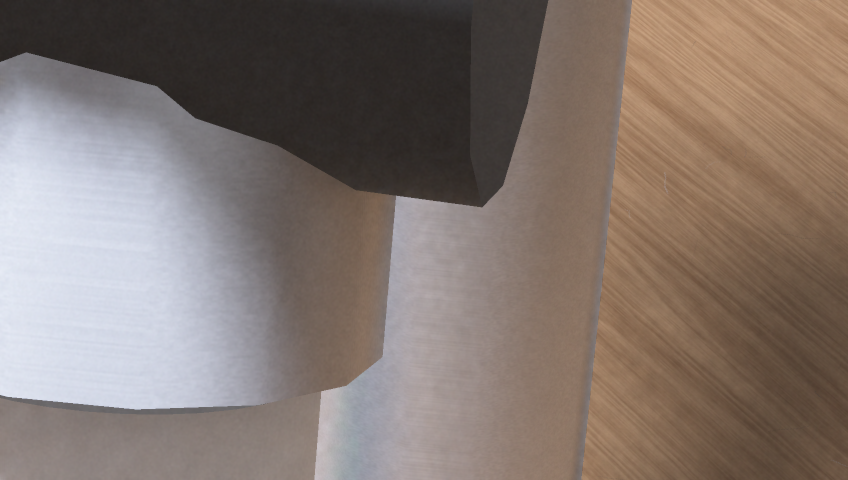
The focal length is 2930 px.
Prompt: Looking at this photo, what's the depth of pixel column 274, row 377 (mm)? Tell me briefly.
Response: 361 mm, roughly.

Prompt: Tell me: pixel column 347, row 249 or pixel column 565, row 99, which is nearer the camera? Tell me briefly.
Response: It looks like pixel column 347, row 249 is nearer.

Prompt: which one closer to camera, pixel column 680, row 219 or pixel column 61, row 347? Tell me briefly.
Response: That's pixel column 61, row 347.

